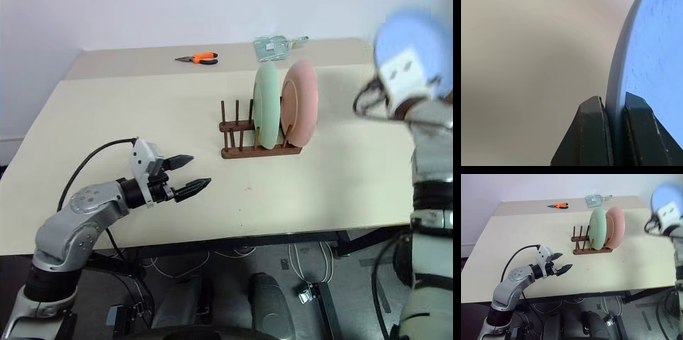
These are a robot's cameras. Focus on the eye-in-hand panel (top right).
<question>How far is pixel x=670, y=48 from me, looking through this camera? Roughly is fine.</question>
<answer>It's about 13 centimetres away.</answer>
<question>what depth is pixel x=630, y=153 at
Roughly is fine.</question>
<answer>The camera is 7 centimetres from pixel x=630, y=153.</answer>
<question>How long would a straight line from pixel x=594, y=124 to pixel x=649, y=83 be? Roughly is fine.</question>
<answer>The distance is about 6 centimetres.</answer>
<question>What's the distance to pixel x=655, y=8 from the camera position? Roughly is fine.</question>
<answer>Somewhere near 13 centimetres.</answer>
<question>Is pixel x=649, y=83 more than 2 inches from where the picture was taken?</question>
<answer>Yes</answer>
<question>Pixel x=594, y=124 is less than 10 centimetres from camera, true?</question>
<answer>Yes</answer>
